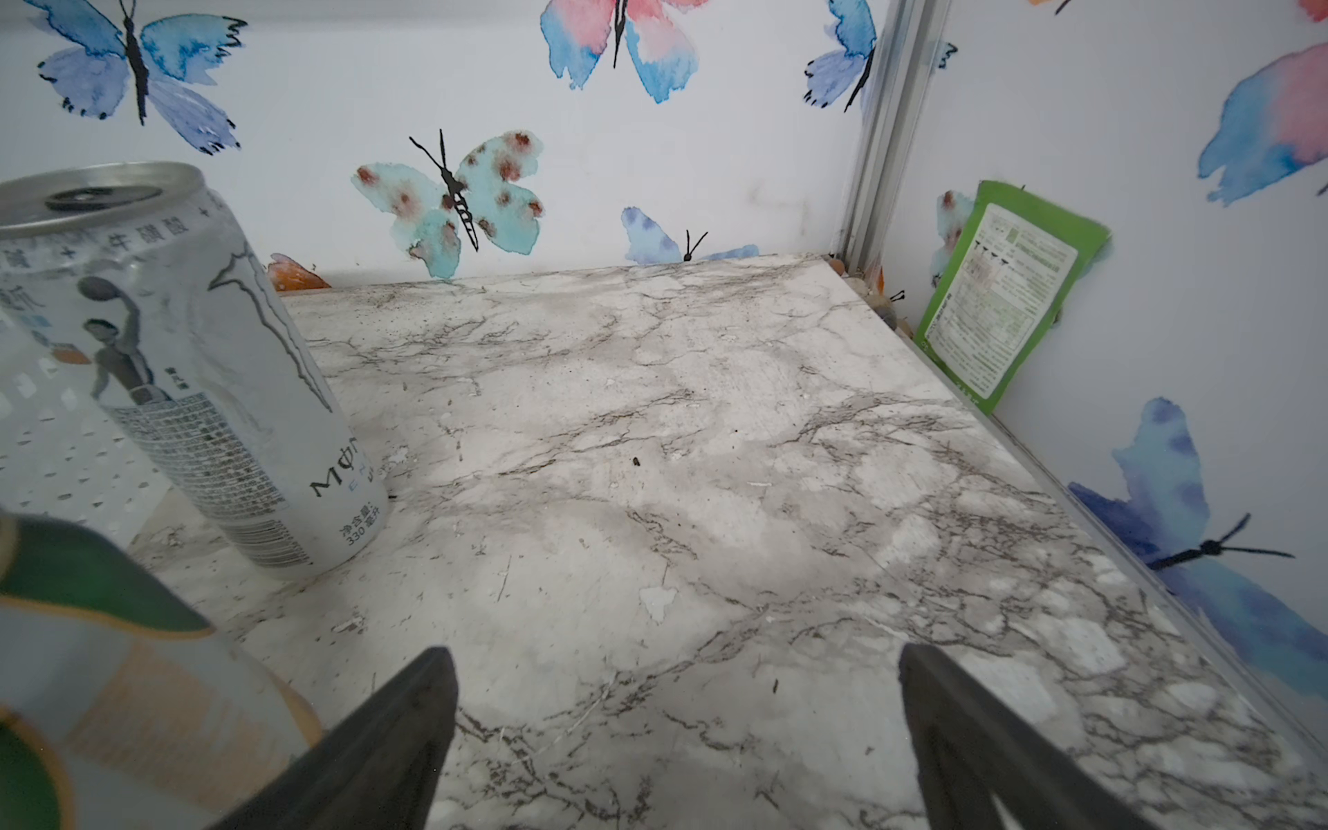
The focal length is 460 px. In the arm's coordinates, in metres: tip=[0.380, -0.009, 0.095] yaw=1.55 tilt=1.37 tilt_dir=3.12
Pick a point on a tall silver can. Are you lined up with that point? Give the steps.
Tall silver can: at (135, 286)
Where the gripper would land if it went straight down: (665, 810)
Offset right in the image ≈ -0.146 m
Offset up in the image ≈ 0.074 m
Image right, in the arm's axes = (cos(yaw), sin(yaw)) = (cos(1.55), sin(1.55)) = (0.021, 1.000)
Image up, in the arm's axes = (-sin(yaw), cos(yaw)) = (-1.000, 0.021)
Move = offset right · image right + offset up · image up = -0.146 · (0.021, 1.000) + 0.074 · (-1.000, 0.021) = (-0.077, -0.144) m
New position = tip + move = (0.380, -0.009) + (-0.077, -0.144) = (0.303, -0.153) m
Distance to move = √((-0.077)² + (-0.144)²) = 0.163 m
Lined up (within 0.02 m)? 0.163 ≥ 0.02, so no
